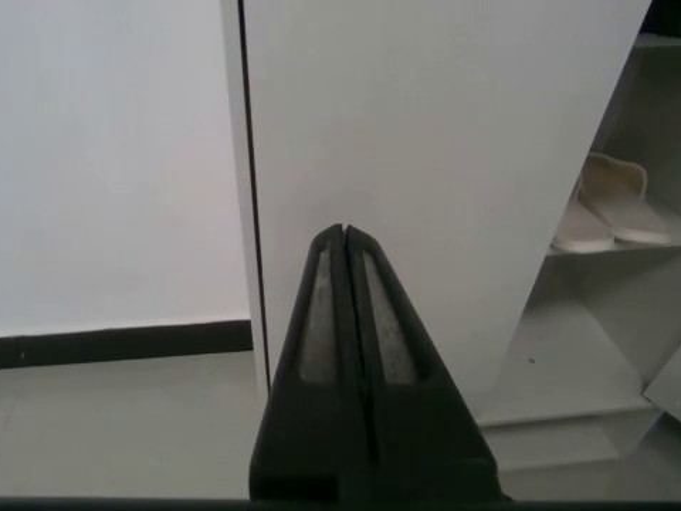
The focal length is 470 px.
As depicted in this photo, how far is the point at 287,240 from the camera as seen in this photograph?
1.091 feet

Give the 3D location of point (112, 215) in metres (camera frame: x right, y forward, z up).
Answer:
(-0.315, 0.616, 0.056)

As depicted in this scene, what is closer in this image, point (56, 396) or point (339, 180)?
point (339, 180)

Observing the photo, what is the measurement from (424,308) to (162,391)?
1.693 feet

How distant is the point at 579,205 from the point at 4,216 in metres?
0.732

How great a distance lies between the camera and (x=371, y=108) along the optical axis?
28.8 centimetres

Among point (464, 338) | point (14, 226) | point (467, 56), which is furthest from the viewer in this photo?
point (14, 226)

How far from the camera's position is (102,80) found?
513 millimetres

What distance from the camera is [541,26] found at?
0.929 feet

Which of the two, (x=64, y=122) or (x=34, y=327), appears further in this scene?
(x=34, y=327)

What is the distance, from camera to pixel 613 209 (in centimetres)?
54.9

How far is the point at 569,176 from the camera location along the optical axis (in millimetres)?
362

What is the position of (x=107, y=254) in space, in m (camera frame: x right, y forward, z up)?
(-0.341, 0.651, 0.001)

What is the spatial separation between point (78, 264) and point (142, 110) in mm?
264

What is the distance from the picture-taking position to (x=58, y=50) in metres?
0.488

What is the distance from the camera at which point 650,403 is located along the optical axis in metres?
0.624

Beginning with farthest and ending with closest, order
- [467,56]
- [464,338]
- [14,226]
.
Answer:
[14,226], [464,338], [467,56]

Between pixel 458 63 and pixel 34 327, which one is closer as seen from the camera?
pixel 458 63

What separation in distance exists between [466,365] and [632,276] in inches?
12.87

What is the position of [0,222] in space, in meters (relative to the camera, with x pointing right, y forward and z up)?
(-0.463, 0.593, 0.046)

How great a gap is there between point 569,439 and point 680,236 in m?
0.352

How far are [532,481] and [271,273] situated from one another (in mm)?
578

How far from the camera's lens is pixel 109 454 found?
65.6 centimetres
